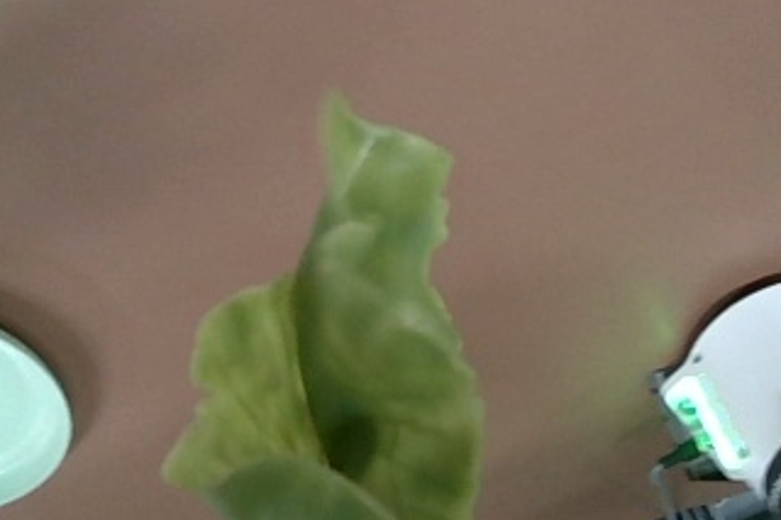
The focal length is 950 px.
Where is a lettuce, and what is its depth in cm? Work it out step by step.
Location: (330, 440)
Edge pixels: (193, 369), (475, 380)
Size in pixels = sqrt((475 - 193)^2 + (380 - 369)^2) = 282 px
True size: about 4.0 cm
Depth = focal length * true size / size in pixels = 950 * 4.0 / 282 = 13.5 cm
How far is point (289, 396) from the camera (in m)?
0.13
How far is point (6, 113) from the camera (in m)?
0.51
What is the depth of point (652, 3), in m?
0.53
